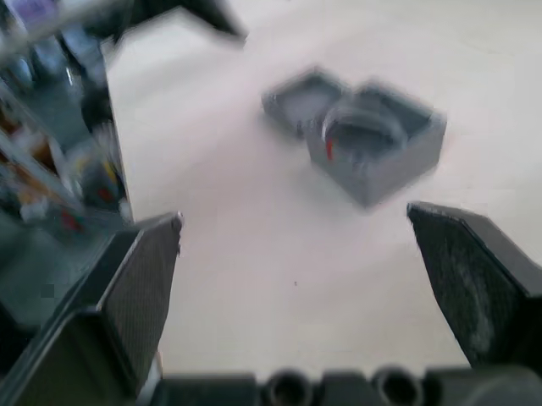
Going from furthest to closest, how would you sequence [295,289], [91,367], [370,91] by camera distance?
[370,91]
[295,289]
[91,367]

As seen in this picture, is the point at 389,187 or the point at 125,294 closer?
the point at 125,294

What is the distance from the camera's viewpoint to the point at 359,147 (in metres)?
0.26

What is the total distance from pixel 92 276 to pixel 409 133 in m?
0.23

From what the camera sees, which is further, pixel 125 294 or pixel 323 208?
pixel 323 208

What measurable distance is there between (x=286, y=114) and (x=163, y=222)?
24.3 centimetres

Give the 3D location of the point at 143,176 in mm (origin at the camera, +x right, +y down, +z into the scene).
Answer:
(-125, -24, 324)

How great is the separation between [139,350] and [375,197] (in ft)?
0.63

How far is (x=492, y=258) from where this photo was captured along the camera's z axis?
0.216ft

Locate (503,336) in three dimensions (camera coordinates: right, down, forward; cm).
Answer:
(4.5, 2.6, 6.3)

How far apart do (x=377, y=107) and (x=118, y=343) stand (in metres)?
0.25

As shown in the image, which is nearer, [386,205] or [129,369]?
[129,369]

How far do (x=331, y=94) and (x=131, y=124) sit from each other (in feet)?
0.77

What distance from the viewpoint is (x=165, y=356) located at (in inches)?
7.99

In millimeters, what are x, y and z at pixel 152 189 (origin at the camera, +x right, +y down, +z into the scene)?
(-110, -11, 308)

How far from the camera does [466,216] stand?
0.08 meters

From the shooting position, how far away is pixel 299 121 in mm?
304

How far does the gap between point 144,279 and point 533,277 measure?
0.258ft

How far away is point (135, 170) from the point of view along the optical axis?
33.3 centimetres

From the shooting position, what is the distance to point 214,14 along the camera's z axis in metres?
0.26

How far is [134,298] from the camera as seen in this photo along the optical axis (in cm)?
6.9

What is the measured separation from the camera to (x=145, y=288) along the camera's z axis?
0.07 meters

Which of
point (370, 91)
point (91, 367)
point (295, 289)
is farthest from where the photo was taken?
point (370, 91)
